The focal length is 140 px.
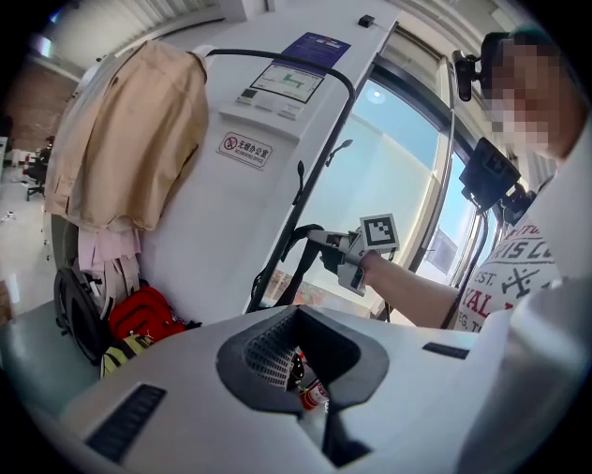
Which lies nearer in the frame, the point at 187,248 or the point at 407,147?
the point at 187,248

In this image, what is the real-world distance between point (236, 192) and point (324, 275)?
0.779 meters

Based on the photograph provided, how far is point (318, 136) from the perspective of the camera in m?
0.527

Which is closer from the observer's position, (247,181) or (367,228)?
(367,228)

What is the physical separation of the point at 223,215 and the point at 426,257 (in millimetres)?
1467

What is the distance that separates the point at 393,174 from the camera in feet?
2.921

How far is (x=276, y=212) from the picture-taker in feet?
1.862

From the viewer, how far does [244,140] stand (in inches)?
21.95

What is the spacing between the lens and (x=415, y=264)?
86.9cm

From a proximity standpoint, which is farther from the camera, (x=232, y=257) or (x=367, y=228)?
(x=232, y=257)

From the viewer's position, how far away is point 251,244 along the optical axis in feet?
1.925

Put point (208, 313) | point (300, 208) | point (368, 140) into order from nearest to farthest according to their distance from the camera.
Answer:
point (300, 208) → point (208, 313) → point (368, 140)

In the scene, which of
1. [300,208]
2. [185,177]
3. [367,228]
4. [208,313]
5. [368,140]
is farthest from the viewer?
[368,140]

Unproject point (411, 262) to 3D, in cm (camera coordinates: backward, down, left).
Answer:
(-86.3, 18.8, -84.8)

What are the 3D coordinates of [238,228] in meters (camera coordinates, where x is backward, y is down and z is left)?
(-0.598, -0.039, 0.253)

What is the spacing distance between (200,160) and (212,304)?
726mm

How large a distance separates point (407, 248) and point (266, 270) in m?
1.102

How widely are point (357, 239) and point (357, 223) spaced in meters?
0.756

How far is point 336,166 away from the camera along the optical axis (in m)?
0.880

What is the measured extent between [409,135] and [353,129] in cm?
54.2

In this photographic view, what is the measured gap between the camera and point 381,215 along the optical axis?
239mm

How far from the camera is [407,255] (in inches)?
35.92

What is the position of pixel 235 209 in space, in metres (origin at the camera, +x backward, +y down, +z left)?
(-0.590, -0.122, 0.265)
